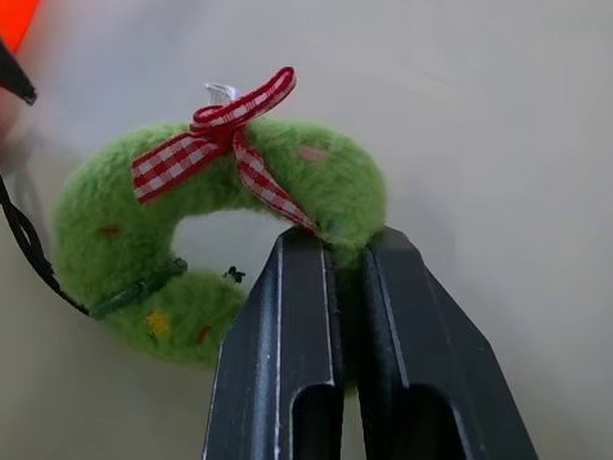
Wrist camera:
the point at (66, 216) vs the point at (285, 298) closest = the point at (285, 298)
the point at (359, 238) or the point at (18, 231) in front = the point at (359, 238)
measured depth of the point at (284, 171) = 89 mm
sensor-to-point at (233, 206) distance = 98 mm
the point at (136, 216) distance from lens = 96 mm
